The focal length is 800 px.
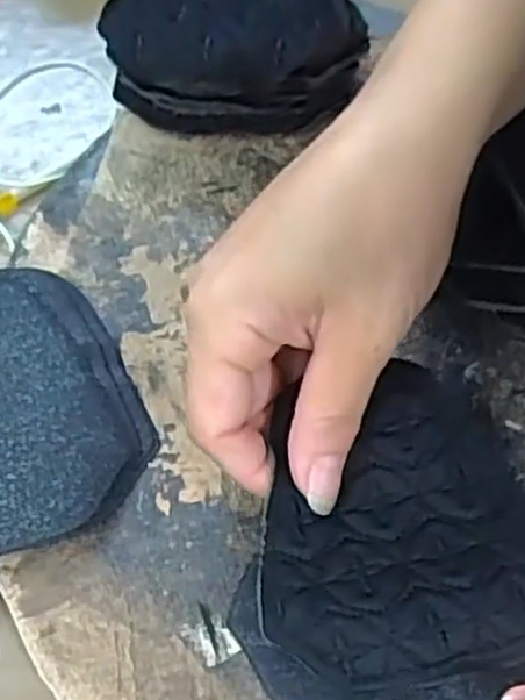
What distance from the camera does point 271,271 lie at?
0.758 feet

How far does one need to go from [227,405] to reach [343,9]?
0.20 metres

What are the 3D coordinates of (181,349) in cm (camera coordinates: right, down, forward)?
(-3.0, 0.1, 30.3)

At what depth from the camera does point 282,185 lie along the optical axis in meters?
0.24

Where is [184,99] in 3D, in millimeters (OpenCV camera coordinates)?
(-34, -102, 362)

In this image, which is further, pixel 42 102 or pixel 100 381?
pixel 42 102

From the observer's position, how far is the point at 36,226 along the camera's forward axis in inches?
13.30

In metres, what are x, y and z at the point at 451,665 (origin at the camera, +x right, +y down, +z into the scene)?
(0.057, 0.094, 0.228)

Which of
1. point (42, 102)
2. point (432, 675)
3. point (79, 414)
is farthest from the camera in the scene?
point (42, 102)

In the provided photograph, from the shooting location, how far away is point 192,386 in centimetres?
24.2

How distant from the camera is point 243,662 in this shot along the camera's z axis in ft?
0.76

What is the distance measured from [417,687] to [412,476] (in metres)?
0.07

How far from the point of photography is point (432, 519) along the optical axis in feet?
0.84

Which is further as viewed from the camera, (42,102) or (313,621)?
(42,102)

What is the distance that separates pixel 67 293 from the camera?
1.021 ft

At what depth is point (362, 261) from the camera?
23.2 centimetres

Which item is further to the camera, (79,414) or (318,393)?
(79,414)

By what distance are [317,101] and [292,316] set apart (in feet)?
0.53

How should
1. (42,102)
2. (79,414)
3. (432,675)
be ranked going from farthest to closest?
(42,102) → (79,414) → (432,675)

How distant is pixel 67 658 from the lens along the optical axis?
22.9 cm

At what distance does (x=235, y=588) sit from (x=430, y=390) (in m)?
0.09

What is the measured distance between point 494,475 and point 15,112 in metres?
0.28
